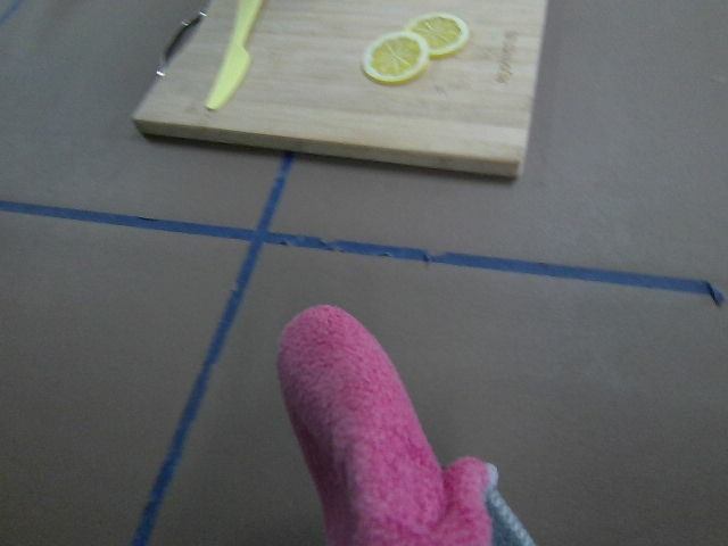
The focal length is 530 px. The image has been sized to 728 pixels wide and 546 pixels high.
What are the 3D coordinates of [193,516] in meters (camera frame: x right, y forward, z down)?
(-0.096, 0.294, 0.138)

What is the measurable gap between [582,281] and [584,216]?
0.175 ft

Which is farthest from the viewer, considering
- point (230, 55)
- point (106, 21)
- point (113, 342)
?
point (106, 21)

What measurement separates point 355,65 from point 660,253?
286 mm

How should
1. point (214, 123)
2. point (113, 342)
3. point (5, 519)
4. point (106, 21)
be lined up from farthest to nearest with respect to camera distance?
point (106, 21) > point (214, 123) > point (113, 342) > point (5, 519)

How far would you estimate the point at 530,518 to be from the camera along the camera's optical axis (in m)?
0.277

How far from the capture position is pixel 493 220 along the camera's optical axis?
37.8cm

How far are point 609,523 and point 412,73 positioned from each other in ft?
1.150

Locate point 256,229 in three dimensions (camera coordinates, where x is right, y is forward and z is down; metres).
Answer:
(-0.082, 0.396, -0.032)

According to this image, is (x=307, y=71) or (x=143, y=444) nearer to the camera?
(x=143, y=444)

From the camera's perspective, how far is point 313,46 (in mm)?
478

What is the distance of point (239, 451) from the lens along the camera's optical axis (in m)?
0.311

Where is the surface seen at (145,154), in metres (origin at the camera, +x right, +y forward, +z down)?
(-0.188, 0.449, -0.100)

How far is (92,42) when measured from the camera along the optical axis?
544 mm

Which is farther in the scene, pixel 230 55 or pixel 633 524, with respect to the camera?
pixel 230 55

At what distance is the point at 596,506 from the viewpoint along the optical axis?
0.277 m

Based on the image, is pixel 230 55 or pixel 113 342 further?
pixel 230 55

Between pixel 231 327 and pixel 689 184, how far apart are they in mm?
339

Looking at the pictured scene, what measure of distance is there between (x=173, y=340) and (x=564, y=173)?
30.5cm

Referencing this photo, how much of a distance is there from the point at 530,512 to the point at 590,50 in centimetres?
38.4

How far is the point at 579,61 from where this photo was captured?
0.453 meters

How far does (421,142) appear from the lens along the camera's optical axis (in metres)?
0.404

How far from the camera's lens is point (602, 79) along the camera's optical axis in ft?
1.442
